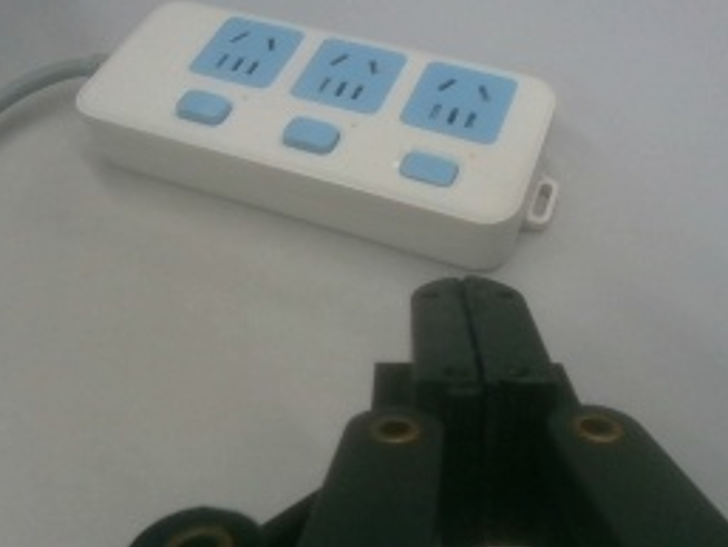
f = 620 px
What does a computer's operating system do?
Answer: It manages the computer's hardware and lets other programs run on it.
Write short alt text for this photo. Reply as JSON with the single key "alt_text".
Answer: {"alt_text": "A dark robot gripper in front of a white power strip with blue sockets and switches on a pale surface"}
how much behind the surface at [1, 505] is the surface at [567, 262]
Roughly is fine. Reply in plain English.
Answer: The surface at [567, 262] is 29 millimeters farther back.
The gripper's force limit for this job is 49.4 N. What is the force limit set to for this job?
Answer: 49.4 N
For this image, determine the depth of the surface at [4, 466]. Roughly is fine. Reply in plain English.
Answer: That's 189 millimeters.
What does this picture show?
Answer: A white power strip with three blue socket panels and three blue switches lies on a pale surface, with a dark gripper in the foreground.
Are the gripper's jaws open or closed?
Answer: Closed
Check: the white power strip @ [324, 123] nearer than 460 millimeters to camera? Answer yes or no.
Answer: Yes.
